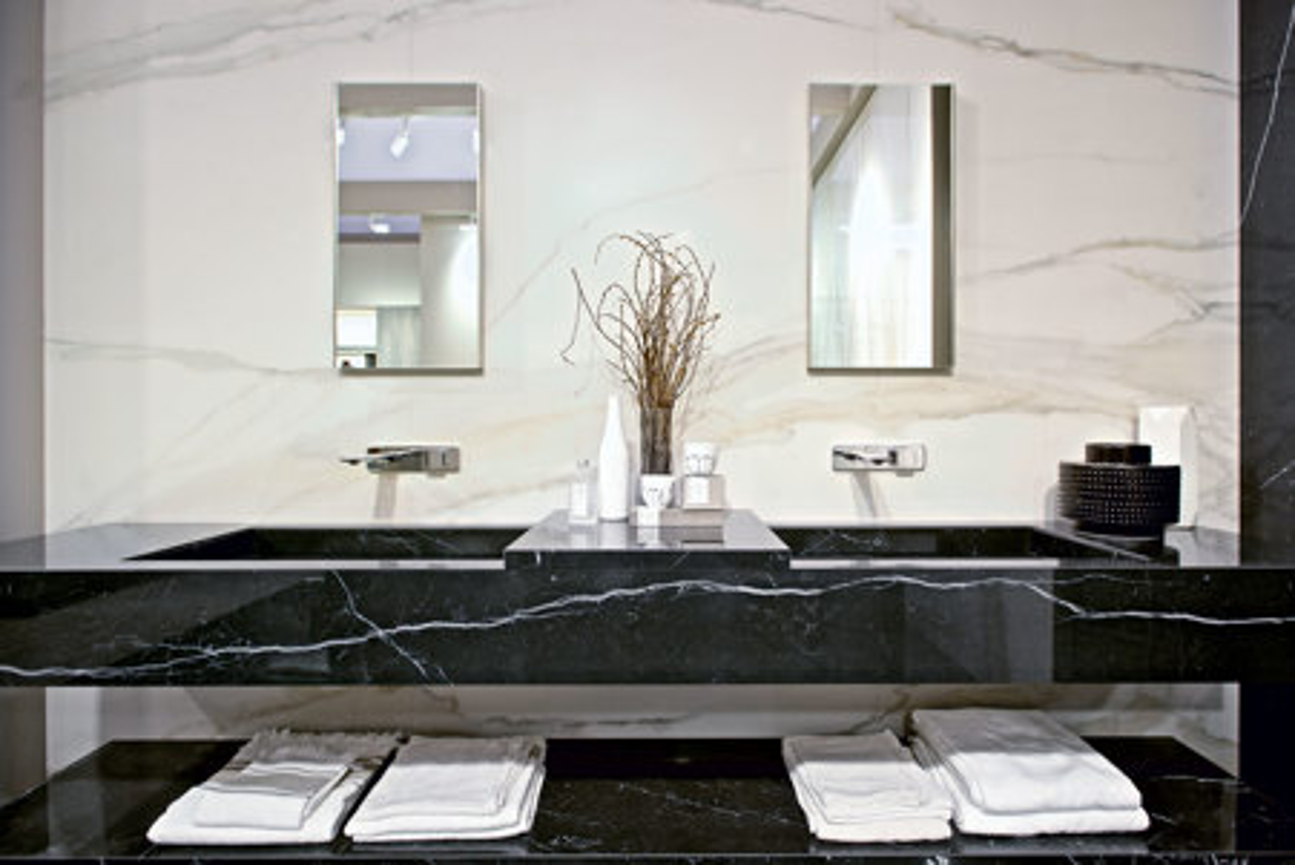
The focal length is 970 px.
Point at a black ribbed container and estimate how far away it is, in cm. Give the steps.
Location: (1118, 492)
Opposite edges: (1060, 484), (1178, 498)
Span in pixels = √((1178 - 1060)² + (498 - 484)²) = 119 px
Actual span ≈ 24.9 cm
Distance = focal length · actual span / span in pixels = 970 · 24.9 / 119 = 203.0 cm
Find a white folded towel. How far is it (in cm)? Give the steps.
Location: (262, 826)
Opposite edges: (150, 837), (397, 742)
Span in pixels = √((397 - 150)² + (837 - 742)²) = 265 px
Actual span ≈ 50.9 cm
Distance = focal length · actual span / span in pixels = 970 · 50.9 / 265 = 186.3 cm
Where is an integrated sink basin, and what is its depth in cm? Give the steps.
Location: (343, 544)
Opposite edges: (136, 558), (524, 530)
Span in pixels = √((524 - 136)² + (558 - 530)²) = 389 px
Actual span ≈ 88.5 cm
Distance = focal length · actual span / span in pixels = 970 · 88.5 / 389 = 220.7 cm
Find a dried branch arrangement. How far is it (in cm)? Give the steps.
Location: (650, 317)
Opposite edges: (647, 234), (656, 406)
Span in pixels = √((656 - 647)² + (406 - 234)²) = 172 px
Actual span ≈ 40.4 cm
Distance = focal length · actual span / span in pixels = 970 · 40.4 / 172 = 227.8 cm
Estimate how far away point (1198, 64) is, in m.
2.290
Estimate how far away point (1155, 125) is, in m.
2.287
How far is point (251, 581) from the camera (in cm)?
168.3
